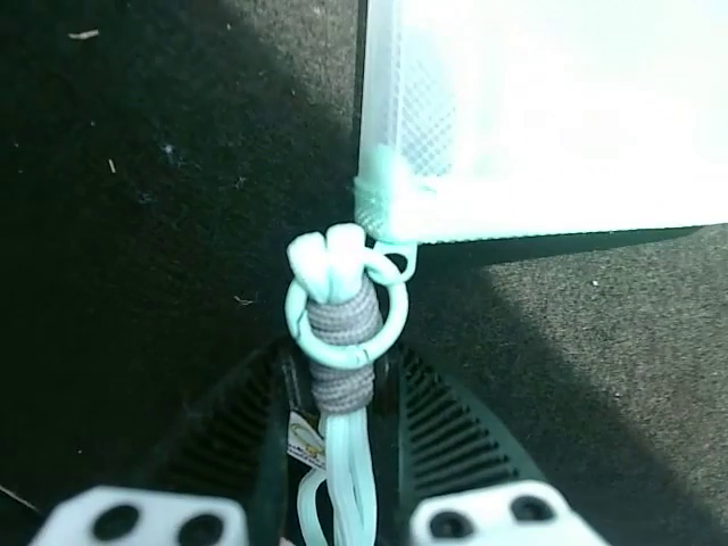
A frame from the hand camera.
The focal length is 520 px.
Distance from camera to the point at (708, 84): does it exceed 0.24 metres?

No.

